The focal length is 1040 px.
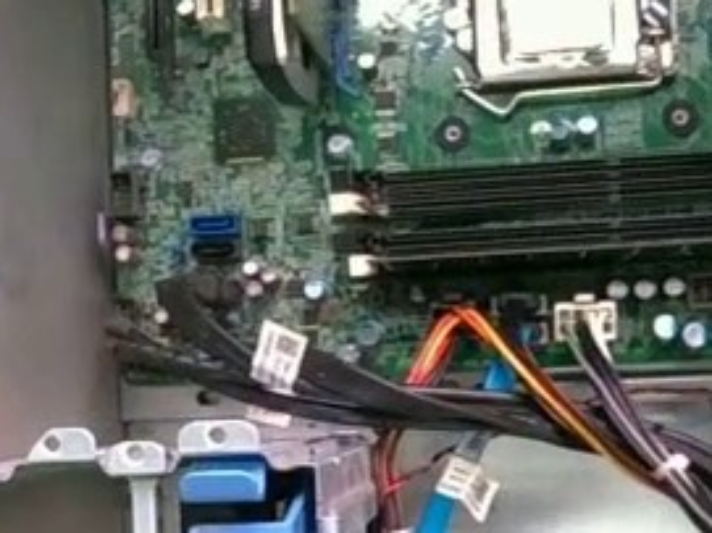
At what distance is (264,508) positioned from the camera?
21.7 centimetres

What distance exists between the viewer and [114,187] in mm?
369

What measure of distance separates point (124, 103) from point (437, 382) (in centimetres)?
15.2

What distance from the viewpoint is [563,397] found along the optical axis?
289 mm

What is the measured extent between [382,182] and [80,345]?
112 millimetres

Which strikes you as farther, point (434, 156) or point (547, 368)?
point (434, 156)

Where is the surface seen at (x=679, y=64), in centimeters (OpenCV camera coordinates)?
(10.7, -6.6, 34.8)

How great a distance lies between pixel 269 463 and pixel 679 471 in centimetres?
12.5

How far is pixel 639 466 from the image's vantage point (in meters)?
0.281

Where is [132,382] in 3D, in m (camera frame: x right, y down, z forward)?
(-0.078, 0.041, 0.365)

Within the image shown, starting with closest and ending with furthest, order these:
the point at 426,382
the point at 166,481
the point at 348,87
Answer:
the point at 166,481 < the point at 426,382 < the point at 348,87

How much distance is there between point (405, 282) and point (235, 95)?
0.293ft

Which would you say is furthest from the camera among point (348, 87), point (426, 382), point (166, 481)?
point (348, 87)

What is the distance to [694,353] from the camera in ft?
1.101

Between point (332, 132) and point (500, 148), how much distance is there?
0.189 feet

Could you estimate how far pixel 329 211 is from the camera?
341mm

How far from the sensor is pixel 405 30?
365mm

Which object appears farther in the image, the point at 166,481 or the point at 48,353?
the point at 48,353

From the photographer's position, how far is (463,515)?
1.174 ft

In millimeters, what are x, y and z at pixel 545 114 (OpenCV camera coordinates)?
(63, -50, 354)

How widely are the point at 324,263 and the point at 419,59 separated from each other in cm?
7.7

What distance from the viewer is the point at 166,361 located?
0.310 m
